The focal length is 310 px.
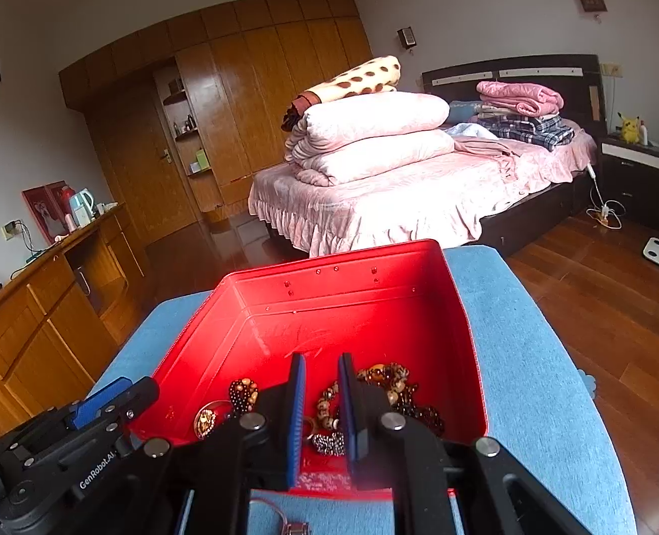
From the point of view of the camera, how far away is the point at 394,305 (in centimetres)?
33.9

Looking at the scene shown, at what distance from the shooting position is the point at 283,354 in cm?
31.7

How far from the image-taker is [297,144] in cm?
128.1

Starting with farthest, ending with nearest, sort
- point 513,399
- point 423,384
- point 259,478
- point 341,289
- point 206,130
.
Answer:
point 206,130, point 341,289, point 423,384, point 513,399, point 259,478

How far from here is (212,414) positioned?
0.248 metres

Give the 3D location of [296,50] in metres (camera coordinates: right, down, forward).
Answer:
(-0.356, -2.564, 2.979)

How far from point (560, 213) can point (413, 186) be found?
41.46 inches

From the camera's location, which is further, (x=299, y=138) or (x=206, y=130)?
(x=206, y=130)

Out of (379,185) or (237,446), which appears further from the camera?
(379,185)

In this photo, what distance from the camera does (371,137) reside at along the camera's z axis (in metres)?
1.125

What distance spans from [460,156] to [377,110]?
16.38 inches

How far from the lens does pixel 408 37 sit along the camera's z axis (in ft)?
8.485

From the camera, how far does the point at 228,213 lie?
11.065 feet

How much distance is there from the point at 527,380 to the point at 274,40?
3874mm

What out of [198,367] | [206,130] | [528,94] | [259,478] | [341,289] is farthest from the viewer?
[206,130]

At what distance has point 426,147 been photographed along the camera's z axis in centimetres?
119.7

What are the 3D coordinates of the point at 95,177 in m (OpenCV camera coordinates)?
(-2.743, -1.128, 2.783)

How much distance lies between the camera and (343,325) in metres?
0.333

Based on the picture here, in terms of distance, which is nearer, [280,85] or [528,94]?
[528,94]

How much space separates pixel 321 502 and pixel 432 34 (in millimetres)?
3491

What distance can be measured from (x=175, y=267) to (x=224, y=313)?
8.176 ft

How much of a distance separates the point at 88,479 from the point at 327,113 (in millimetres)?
1139

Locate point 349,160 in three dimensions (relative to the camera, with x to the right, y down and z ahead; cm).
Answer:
(7.6, -40.1, 110.9)
